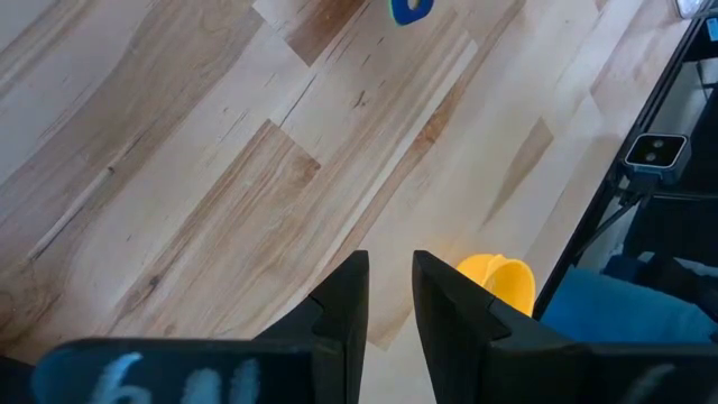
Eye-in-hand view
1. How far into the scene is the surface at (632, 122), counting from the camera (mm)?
414 mm.
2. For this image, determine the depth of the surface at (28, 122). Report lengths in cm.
15.7 cm.
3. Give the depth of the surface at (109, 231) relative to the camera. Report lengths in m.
0.179 m.
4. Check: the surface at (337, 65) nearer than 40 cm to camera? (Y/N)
Y.
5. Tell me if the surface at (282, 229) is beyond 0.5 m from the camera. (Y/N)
N.
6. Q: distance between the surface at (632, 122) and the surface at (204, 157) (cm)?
45.8 cm.
